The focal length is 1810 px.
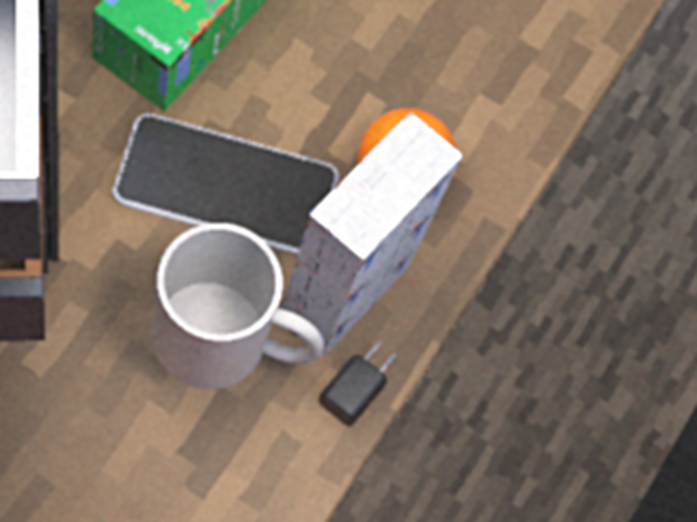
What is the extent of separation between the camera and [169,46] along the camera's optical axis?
120.6cm

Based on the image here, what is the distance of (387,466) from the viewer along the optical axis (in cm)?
215.2

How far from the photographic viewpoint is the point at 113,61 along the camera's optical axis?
49.40 inches

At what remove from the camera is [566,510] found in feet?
7.104

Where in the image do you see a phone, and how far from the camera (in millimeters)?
(221, 182), 1246 millimeters

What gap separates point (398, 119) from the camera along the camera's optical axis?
1227 mm

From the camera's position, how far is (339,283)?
110.0cm

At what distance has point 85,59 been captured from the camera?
127.5cm

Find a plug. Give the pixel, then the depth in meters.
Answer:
(352,389), 1.190 meters

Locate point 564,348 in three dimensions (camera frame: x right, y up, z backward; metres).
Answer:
(0.260, -0.105, -2.238)

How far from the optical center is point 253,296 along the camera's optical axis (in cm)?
120.6

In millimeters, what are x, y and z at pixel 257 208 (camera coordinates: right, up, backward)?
(-62, 36, -1243)
